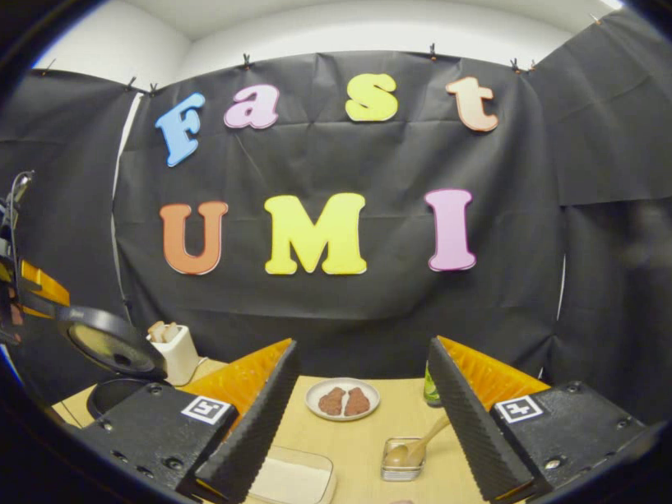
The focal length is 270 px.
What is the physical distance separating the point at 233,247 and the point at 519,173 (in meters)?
1.113

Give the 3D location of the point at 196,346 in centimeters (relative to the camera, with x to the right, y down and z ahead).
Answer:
(-59.1, 44.8, 92.1)

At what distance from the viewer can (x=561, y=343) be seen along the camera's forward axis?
0.679 metres

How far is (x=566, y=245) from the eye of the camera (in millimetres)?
717

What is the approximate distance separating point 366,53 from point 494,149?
2.339ft

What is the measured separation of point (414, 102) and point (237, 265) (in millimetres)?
961

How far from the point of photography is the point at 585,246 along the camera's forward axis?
2.009 ft

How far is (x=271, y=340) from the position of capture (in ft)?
2.971

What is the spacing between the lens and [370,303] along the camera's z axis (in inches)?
34.15

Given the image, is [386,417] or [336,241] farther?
[336,241]

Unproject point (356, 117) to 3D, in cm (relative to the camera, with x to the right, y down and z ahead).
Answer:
(6.4, -55.7, 84.4)

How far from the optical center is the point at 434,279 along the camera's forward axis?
83.7 cm

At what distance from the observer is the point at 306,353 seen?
0.896m

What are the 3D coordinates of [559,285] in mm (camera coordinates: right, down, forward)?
(858, 165, 739)

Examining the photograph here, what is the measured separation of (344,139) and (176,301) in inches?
37.82

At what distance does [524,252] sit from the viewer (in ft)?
2.543

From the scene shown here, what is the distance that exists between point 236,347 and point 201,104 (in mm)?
1117

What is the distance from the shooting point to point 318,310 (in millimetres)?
887

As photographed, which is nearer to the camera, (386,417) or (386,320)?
(386,417)

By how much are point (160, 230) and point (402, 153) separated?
0.985 metres

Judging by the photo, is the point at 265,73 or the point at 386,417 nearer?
the point at 386,417
